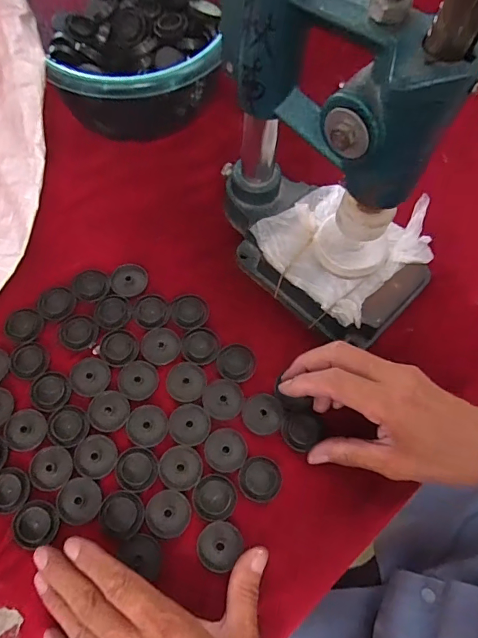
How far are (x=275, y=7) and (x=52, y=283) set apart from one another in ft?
0.877

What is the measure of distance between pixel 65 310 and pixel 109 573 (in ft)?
0.705

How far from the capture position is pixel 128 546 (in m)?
0.297

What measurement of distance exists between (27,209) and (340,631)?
498mm

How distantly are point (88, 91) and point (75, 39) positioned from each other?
0.362 ft

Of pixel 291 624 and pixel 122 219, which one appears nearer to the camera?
pixel 291 624

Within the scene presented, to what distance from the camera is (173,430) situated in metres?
0.337

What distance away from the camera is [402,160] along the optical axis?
26.2 cm

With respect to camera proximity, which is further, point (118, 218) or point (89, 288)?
point (118, 218)

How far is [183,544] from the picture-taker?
302mm

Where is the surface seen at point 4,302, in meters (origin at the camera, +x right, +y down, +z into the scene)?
(-0.208, -0.014, 0.375)

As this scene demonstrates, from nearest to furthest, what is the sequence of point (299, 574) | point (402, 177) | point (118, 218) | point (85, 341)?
point (402, 177), point (299, 574), point (85, 341), point (118, 218)

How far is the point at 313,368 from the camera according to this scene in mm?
331

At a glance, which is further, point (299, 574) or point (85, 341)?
point (85, 341)

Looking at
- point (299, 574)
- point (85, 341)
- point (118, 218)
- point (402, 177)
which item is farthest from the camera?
point (118, 218)

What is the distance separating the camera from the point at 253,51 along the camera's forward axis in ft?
0.918

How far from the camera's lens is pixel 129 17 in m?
0.446

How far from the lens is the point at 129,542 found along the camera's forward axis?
0.981 ft

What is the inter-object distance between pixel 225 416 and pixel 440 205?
0.272 meters

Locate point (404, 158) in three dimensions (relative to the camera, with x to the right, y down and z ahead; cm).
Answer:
(9.3, -9.0, 26.1)

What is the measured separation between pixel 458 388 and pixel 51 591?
0.347 metres

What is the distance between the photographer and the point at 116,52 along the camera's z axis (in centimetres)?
44.2

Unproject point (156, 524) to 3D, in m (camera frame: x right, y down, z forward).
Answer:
(-0.061, 0.151, 0.307)
